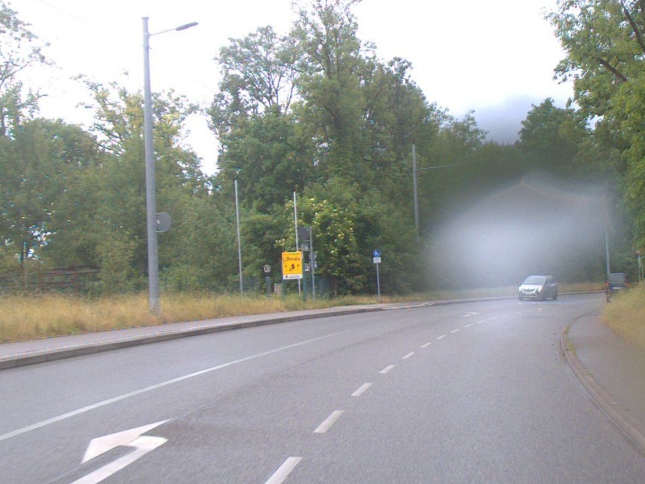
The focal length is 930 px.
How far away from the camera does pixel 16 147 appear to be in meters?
34.9

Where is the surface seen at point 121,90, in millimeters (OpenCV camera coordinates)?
(-17006, -12255, 82144)

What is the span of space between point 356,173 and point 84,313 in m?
39.9

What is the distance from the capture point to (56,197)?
33.9 meters

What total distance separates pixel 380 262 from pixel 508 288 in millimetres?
25236

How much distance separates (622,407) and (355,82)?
5217 cm

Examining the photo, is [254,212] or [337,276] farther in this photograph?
[254,212]

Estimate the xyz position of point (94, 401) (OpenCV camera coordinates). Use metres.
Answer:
(-2.73, 1.84, 11.45)

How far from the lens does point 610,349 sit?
17.6 meters

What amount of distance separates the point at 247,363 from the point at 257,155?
51992 millimetres

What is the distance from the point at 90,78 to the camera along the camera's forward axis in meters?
78.5

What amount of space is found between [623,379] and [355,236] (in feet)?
141

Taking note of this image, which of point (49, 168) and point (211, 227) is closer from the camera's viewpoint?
point (49, 168)

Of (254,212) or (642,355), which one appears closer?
(642,355)

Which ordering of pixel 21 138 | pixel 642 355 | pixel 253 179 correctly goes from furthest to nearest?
pixel 253 179
pixel 21 138
pixel 642 355

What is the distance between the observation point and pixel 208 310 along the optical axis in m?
33.3

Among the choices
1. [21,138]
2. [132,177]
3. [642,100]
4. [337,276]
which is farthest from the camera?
[337,276]

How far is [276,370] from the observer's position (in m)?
15.4

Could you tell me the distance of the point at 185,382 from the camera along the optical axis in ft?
44.7

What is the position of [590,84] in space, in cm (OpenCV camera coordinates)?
(1021, -576, 3498)

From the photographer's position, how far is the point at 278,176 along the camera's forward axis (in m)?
67.2

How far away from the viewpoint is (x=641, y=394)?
1116 centimetres

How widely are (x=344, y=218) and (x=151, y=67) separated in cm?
2504
